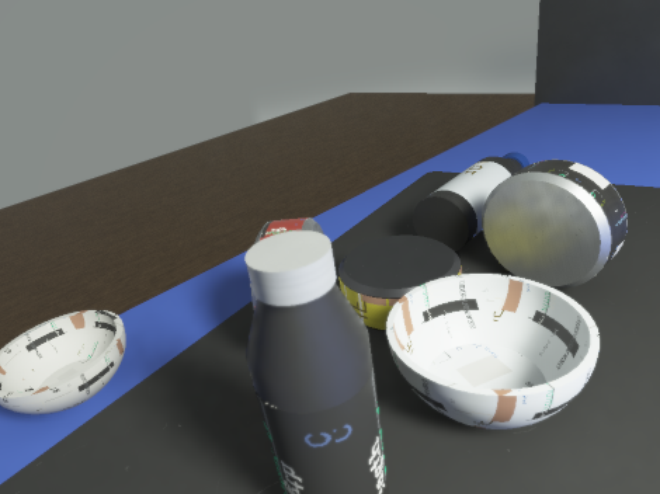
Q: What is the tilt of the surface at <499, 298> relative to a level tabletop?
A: ~75 deg
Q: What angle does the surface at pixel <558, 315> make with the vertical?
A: ~12 deg
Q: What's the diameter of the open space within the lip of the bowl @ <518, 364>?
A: ~9.3 cm
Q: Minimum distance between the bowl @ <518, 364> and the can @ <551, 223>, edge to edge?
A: ~5.5 cm
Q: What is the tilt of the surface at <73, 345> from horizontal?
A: ~51 deg
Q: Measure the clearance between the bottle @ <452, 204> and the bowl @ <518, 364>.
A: ~9.6 cm
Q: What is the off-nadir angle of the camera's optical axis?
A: ~63 deg
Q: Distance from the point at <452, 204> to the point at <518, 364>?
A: ~14.7 cm
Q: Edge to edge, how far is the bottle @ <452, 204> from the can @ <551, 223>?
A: ~1.9 cm
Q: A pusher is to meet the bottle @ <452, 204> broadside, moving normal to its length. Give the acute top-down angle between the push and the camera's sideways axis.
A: ~45 deg
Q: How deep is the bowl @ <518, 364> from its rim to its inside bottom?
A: ~3.8 cm
